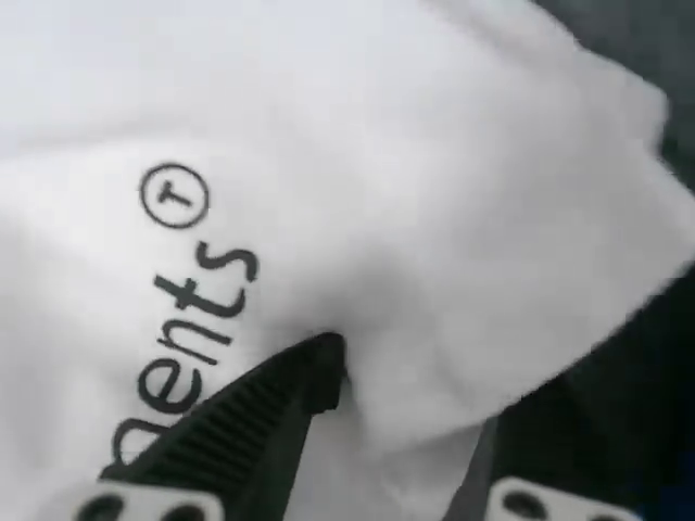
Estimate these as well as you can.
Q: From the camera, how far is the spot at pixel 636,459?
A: The spot at pixel 636,459 is at a depth of 135 millimeters.
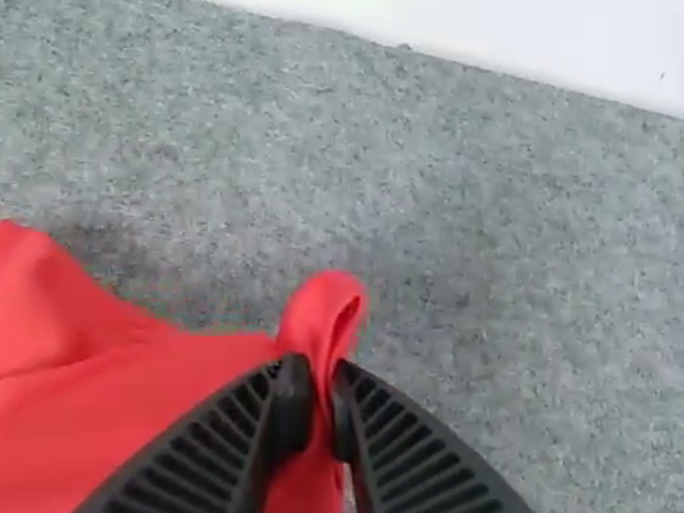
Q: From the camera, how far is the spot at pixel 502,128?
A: The spot at pixel 502,128 is at a depth of 383 millimeters.
